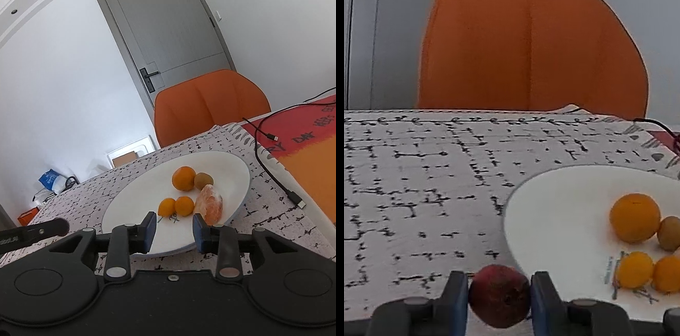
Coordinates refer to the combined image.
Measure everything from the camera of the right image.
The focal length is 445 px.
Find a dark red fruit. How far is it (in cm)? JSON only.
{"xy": [499, 294], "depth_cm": 13.2}
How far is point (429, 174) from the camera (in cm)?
37.8
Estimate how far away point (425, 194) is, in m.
0.351
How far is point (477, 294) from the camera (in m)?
0.133
